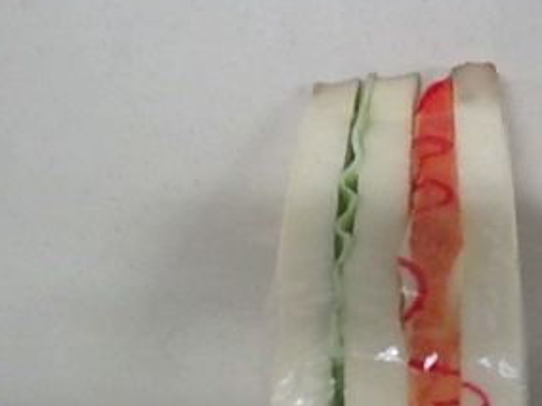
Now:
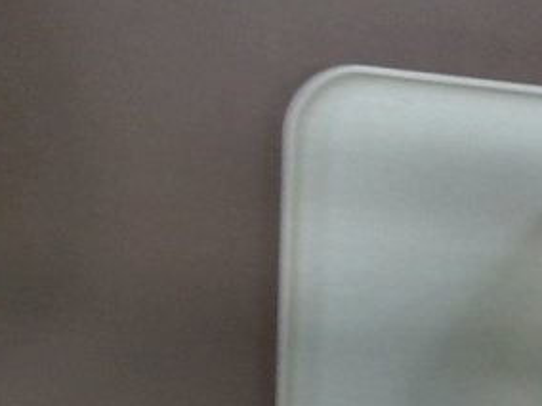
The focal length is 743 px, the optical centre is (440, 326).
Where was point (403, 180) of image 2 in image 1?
out of view
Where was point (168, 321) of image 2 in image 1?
out of view
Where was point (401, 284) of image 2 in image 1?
out of view
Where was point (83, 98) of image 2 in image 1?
out of view
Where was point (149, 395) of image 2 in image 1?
out of view
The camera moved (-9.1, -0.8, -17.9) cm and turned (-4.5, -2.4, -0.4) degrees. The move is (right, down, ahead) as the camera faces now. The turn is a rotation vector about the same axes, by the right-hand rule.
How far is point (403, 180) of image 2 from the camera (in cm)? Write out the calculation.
Match in image 1: out of view, so can't triangulate
Depth by eye ≈ 35.8 cm
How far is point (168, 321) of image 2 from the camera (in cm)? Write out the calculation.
Match in image 1: out of view, so can't triangulate
Depth by eye ≈ 39.0 cm
